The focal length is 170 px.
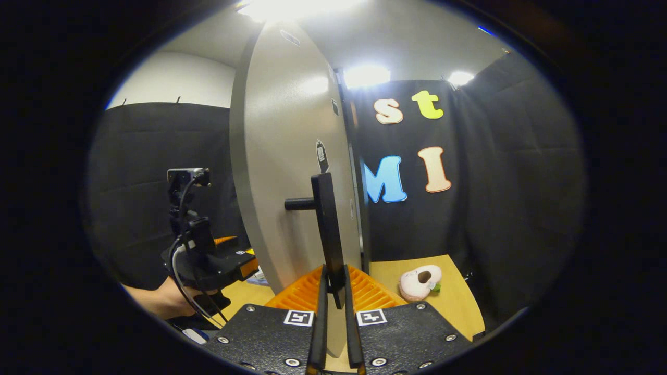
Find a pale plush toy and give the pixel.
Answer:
[419, 281]

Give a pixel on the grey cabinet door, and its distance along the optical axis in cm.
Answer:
(292,171), 13.8 cm

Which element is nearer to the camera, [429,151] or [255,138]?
[255,138]

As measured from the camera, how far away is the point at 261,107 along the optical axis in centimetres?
10.2

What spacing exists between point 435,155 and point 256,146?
933 millimetres

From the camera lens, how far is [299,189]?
5.68 inches

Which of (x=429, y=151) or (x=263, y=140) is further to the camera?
(x=429, y=151)

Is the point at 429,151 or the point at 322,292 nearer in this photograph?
the point at 322,292

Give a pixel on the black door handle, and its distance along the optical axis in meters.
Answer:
(328, 228), 0.115 meters

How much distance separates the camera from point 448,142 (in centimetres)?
75.4

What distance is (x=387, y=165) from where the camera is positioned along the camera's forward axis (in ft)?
2.825

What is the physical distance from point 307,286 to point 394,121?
102.3 centimetres

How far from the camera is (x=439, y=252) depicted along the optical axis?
2.387 feet

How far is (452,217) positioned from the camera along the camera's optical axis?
2.372 ft

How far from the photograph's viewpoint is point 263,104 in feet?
0.343

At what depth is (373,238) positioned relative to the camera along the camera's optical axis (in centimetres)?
84.8

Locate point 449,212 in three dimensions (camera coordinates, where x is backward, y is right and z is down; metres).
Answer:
(-0.731, 0.613, 0.126)

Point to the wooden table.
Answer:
[458, 302]

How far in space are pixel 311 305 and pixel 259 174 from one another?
102mm

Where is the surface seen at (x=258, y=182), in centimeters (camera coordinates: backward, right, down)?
(-10.1, -5.0, -0.7)

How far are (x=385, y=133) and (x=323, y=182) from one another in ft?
2.974
